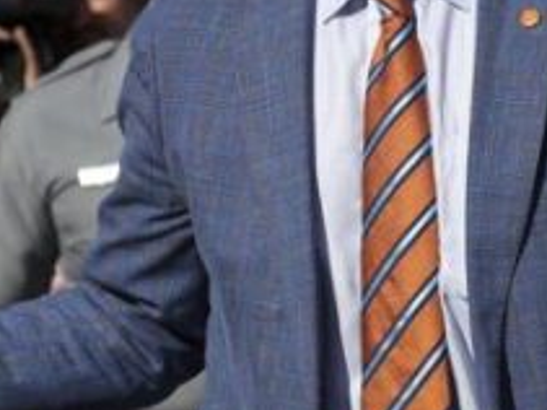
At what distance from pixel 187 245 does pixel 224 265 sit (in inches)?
7.4

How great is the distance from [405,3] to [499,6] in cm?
11

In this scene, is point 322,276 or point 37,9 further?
point 37,9

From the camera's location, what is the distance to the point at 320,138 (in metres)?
3.79

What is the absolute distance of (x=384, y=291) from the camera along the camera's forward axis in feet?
12.2

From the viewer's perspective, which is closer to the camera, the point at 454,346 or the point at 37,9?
the point at 454,346

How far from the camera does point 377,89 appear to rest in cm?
376

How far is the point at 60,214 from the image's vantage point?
5.73 metres

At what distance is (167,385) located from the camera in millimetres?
4087

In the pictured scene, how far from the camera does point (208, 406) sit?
3.90 m

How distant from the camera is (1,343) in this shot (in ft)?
13.0

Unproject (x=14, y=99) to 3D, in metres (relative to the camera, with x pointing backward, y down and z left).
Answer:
(-6.27, -0.20, 0.50)

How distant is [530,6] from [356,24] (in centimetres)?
22

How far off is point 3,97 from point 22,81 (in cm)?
5

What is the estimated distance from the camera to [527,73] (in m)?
3.69

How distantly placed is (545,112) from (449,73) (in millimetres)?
168

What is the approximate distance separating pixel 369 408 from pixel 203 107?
1.36 ft

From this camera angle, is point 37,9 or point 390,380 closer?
point 390,380

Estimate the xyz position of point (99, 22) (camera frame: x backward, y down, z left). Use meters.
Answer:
(-6.93, -0.39, 0.37)

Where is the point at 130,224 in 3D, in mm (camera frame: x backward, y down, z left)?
(-4018, 24, 176)

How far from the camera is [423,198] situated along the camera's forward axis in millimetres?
3704
